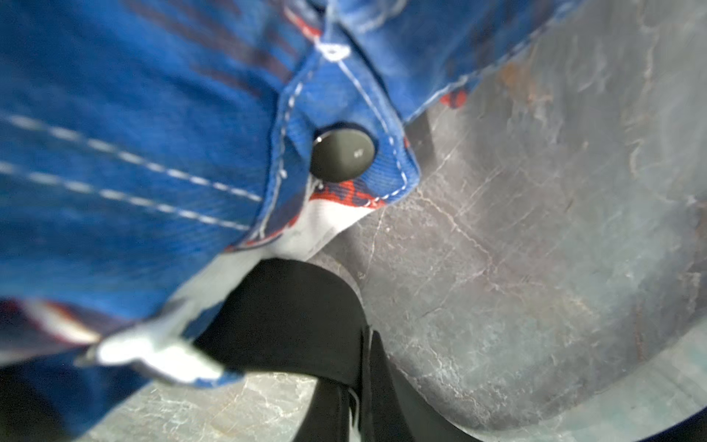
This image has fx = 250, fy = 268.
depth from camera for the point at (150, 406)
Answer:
4.4 inches
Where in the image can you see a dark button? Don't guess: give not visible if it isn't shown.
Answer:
(342, 155)
